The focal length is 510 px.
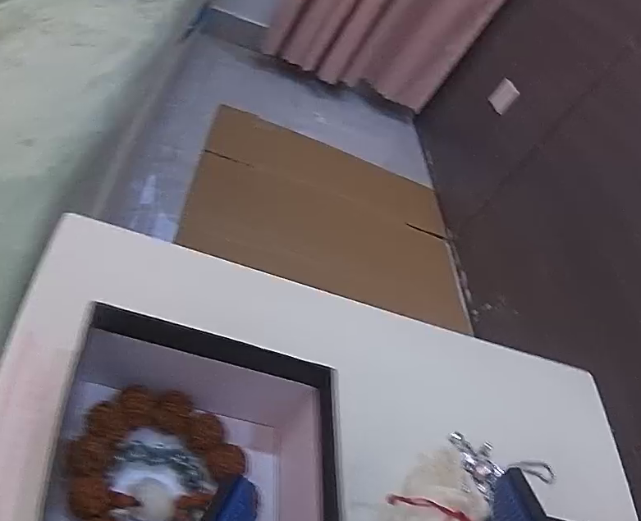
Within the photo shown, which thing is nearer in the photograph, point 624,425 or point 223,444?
point 223,444

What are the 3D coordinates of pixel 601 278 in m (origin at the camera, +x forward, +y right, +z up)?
(0.845, 0.523, -0.018)

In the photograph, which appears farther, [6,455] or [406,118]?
[406,118]

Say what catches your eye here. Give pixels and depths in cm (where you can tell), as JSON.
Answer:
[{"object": "black open-topped box", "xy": [331, 492], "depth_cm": 17.7}, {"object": "brown bead bracelet", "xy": [106, 443]}]

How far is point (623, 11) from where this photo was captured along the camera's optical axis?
0.966m

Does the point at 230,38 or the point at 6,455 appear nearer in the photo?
the point at 6,455

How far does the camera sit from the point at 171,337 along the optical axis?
0.194 m

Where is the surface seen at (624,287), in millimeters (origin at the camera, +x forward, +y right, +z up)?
(789, 541, -31)

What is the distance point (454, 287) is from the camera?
1.243 m

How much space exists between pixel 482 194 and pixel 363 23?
0.681 meters

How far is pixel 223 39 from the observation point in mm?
1637

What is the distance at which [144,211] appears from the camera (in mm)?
958

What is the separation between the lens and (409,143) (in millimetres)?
1720

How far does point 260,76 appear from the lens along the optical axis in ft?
5.140

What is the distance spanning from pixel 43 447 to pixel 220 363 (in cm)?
9.0

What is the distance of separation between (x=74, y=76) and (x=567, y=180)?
3.214 feet

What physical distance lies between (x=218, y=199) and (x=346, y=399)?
853 mm

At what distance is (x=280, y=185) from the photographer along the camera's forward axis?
120.2cm
